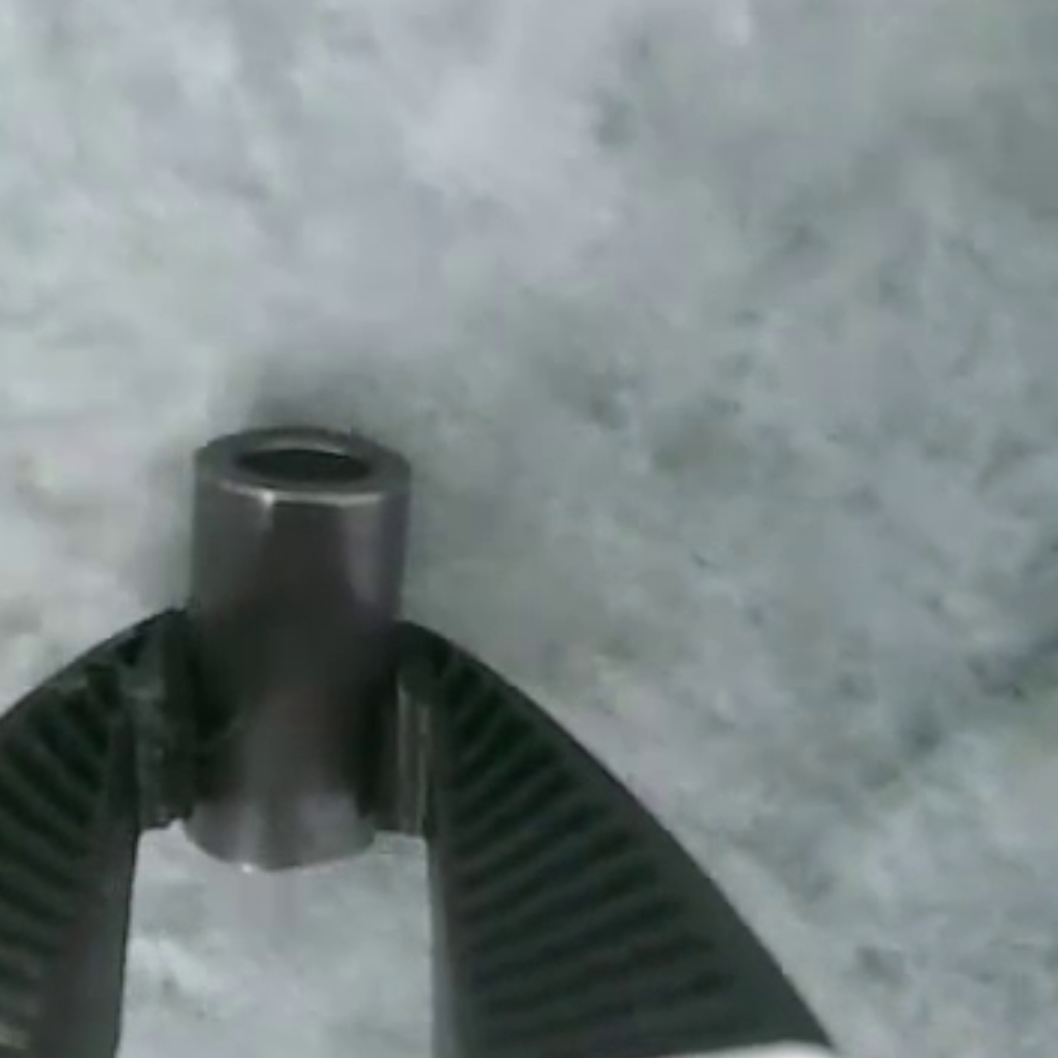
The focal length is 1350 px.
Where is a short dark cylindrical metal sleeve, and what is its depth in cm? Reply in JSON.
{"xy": [301, 520], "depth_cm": 10.9}
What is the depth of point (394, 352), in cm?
12.0
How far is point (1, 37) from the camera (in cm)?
11.1
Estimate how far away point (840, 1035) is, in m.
0.140
